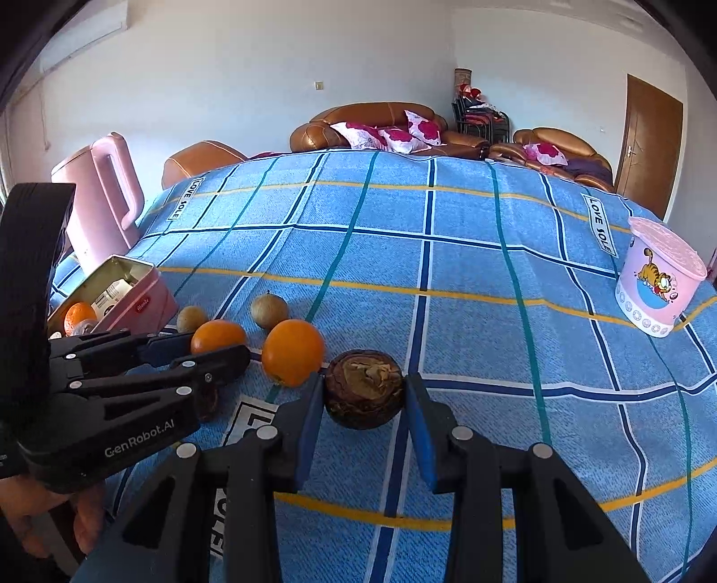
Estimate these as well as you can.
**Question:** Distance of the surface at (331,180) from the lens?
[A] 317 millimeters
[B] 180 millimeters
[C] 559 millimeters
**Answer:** A

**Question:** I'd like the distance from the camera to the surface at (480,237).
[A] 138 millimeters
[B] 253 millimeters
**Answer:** B

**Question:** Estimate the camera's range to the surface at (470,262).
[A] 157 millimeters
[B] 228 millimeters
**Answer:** B

